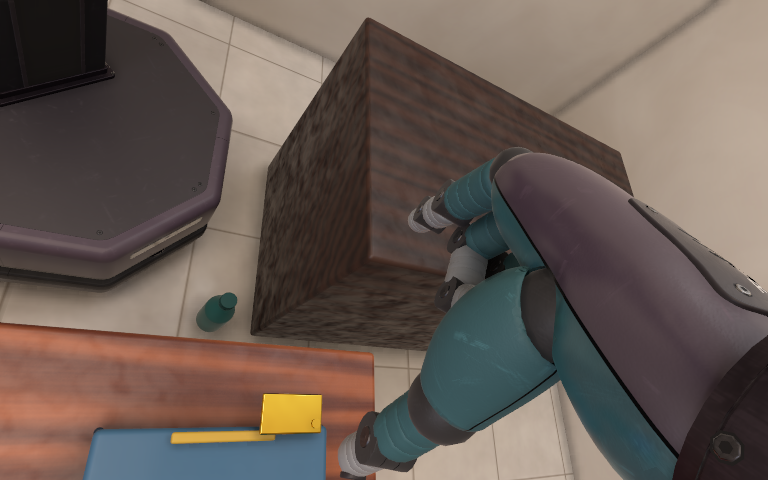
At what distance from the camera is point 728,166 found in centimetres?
117.6

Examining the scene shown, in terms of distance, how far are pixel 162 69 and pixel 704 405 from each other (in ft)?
3.170

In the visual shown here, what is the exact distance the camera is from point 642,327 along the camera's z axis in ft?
0.237

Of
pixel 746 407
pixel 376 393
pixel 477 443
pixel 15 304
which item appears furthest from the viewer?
pixel 477 443

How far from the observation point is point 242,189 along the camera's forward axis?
3.621 ft

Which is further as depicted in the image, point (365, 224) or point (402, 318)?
point (402, 318)

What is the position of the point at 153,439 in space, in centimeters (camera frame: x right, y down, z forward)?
(-21.1, 18.3, 38.6)

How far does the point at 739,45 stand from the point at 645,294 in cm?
160.6

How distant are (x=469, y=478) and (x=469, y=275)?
1.193 meters

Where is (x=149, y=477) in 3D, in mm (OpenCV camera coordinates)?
(-208, 211, 374)

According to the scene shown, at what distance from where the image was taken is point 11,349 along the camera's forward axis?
1.342ft

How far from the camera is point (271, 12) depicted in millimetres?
1292

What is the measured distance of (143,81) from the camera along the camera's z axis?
79.1cm

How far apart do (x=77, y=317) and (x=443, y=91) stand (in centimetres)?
82.6

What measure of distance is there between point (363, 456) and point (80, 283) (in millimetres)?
807

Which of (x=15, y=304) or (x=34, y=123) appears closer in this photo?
(x=34, y=123)

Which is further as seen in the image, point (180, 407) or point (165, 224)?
point (165, 224)

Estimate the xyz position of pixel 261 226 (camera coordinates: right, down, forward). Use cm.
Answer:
(-31.8, -3.5, 109.5)

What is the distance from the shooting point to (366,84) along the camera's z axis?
687mm

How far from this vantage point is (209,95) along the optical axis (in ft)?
2.814

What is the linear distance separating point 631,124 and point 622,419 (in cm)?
165.3

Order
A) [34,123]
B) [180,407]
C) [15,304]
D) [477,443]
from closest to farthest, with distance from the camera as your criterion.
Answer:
[180,407] → [34,123] → [15,304] → [477,443]

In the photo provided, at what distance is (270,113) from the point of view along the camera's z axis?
4.076 feet
